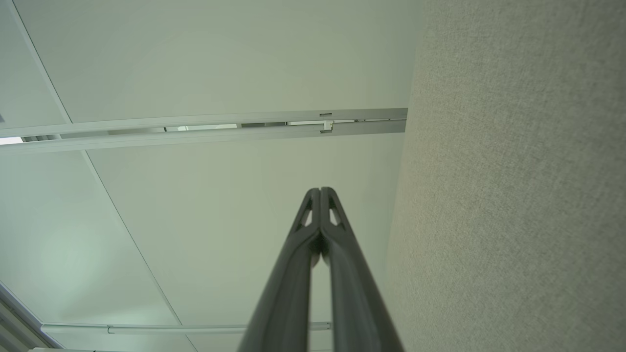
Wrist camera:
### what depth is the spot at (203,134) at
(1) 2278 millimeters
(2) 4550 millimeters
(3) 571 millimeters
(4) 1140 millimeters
3

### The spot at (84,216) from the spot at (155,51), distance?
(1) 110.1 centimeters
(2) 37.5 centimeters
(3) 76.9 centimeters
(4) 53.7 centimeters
4

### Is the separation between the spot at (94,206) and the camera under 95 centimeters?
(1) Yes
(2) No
1

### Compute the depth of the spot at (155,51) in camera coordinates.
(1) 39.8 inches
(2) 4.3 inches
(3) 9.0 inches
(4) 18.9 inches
4

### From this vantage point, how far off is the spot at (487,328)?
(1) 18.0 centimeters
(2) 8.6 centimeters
1

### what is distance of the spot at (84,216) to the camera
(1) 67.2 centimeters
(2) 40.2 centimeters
1

